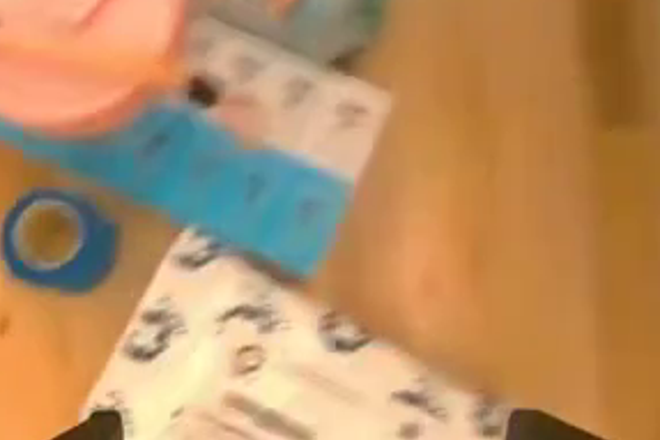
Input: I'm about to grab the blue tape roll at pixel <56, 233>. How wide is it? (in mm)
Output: 52 mm.
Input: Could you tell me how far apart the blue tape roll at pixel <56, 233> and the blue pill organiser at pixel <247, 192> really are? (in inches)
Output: 3.5 in.
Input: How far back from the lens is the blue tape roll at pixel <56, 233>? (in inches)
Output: 13.4 in.
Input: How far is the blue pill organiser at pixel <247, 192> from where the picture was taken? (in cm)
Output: 34.3 cm.
